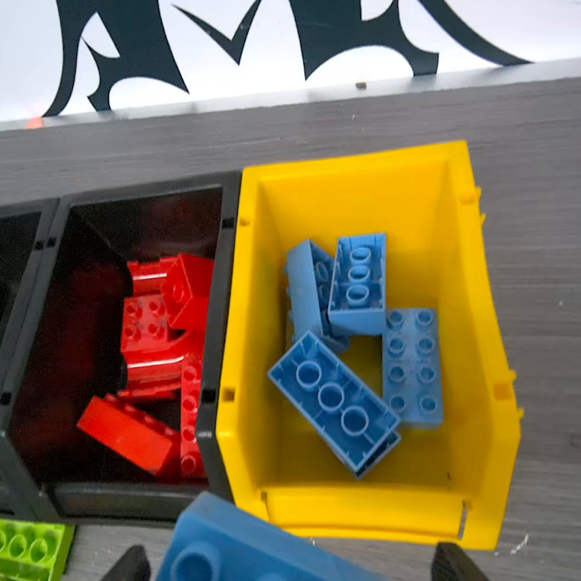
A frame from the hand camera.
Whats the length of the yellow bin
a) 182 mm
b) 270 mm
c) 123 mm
a
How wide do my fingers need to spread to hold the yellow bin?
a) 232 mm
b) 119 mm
b
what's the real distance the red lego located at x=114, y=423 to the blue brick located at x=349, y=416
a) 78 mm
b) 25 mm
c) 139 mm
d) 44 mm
c
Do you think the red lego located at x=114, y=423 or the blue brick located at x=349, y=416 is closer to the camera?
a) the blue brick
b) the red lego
a
